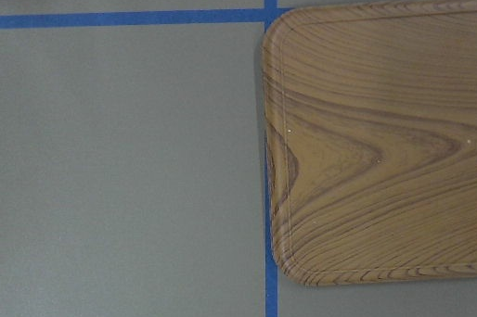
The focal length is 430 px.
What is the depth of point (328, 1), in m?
0.33
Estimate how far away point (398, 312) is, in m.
0.36
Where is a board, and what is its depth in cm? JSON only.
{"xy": [393, 96], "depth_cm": 32.6}
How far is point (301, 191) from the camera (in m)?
0.34
